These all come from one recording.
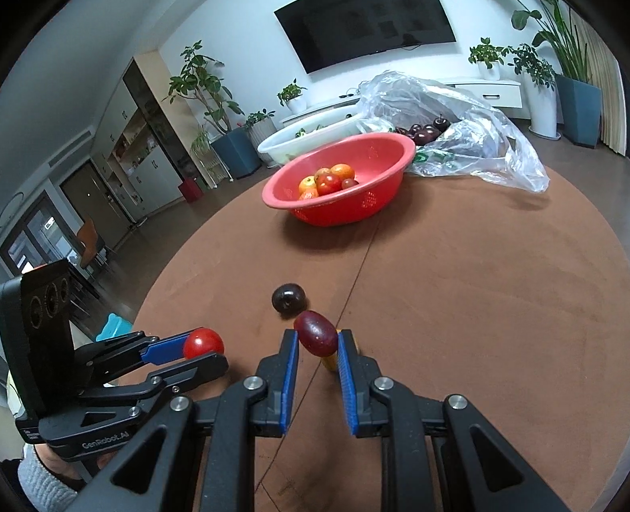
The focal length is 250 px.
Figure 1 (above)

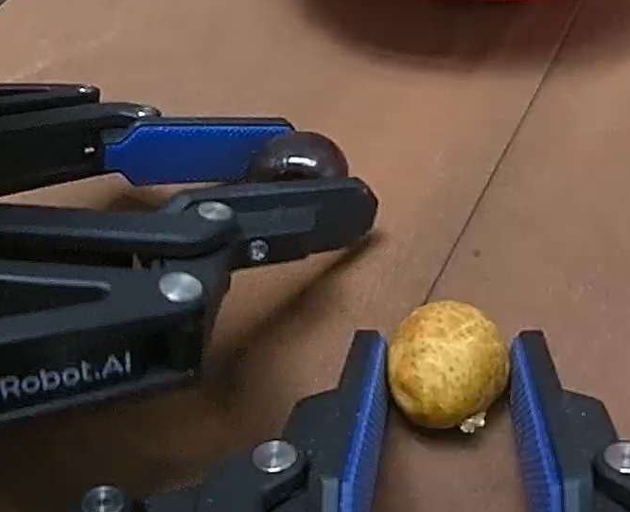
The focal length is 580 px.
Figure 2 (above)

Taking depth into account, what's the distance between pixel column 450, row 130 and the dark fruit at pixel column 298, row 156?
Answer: Around 2.1 inches
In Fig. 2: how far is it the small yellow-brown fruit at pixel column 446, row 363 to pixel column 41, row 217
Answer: Around 3.2 inches
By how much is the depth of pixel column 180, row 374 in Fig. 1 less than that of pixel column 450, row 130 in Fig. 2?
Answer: 2.2 inches
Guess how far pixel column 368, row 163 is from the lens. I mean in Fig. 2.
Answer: Around 7.0 inches
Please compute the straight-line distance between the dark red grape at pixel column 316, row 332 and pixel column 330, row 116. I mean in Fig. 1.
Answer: Around 20.5 inches
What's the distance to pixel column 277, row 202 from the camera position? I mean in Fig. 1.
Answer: Around 10.0 inches
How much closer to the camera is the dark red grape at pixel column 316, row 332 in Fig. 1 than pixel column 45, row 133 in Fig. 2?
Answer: 1.1 inches
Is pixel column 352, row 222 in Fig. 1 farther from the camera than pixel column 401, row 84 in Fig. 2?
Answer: Yes
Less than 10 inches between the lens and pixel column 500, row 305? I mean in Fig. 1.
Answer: Yes
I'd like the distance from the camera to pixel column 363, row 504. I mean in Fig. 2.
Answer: Around 3.2 inches
